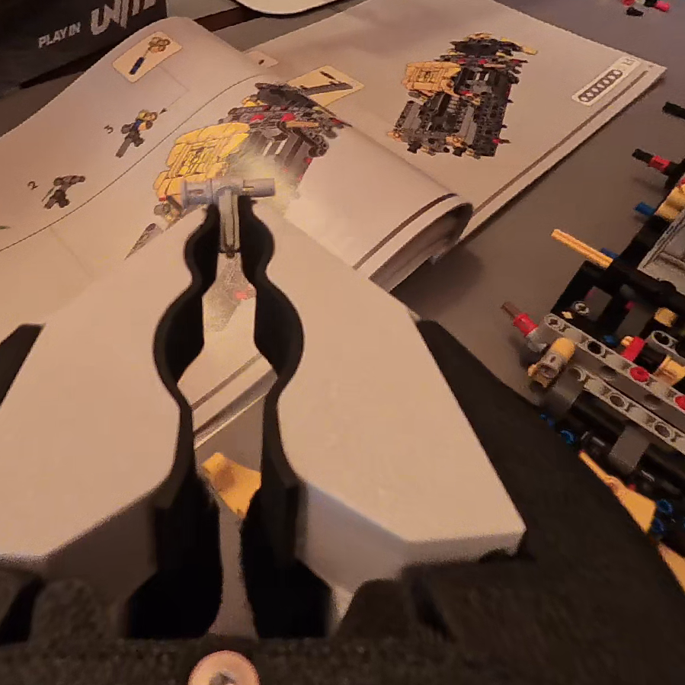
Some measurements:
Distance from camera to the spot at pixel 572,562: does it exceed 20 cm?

no

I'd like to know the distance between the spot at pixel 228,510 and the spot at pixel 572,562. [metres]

0.155 m

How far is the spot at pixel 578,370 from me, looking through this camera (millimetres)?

250 mm

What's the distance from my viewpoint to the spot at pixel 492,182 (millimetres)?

334 mm

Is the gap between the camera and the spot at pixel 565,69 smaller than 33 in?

yes

